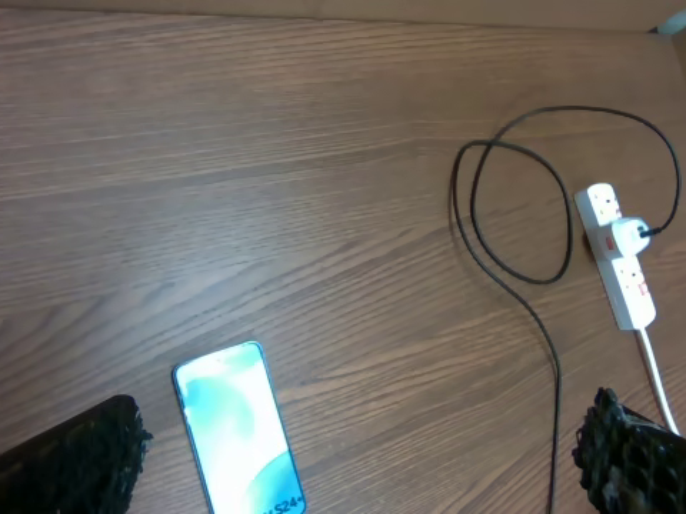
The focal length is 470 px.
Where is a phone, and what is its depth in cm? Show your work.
Position in the image: (249, 476)
Edges: (193, 451), (282, 425)
Apparent size = √((282 − 193)² + (451 − 425)²) = 93 px
True size ≈ 7.5 cm
Distance from the camera = focal length × true size ÷ apparent size = 470 × 7.5 ÷ 93 = 37.9 cm
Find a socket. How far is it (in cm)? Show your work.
Position in the image: (595, 200)
Edges: (592, 186), (640, 328)
Apparent size = √((640 − 592)² + (328 − 186)²) = 150 px
True size ≈ 20.7 cm
Distance from the camera = focal length × true size ÷ apparent size = 470 × 20.7 ÷ 150 = 64.9 cm
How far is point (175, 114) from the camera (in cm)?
43.0
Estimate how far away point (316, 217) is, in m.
0.47
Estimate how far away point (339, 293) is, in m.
0.47
